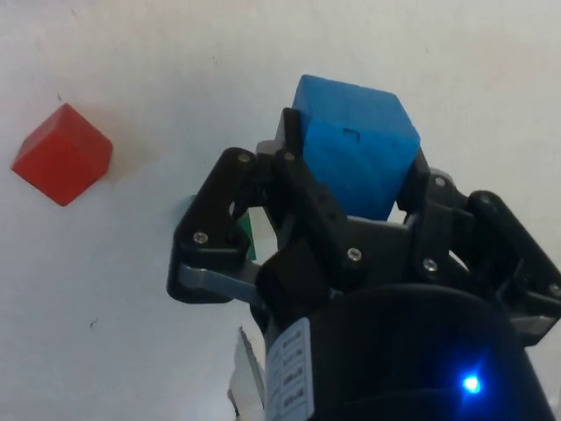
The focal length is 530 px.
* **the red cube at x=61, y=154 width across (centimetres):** 6
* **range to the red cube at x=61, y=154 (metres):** 0.40
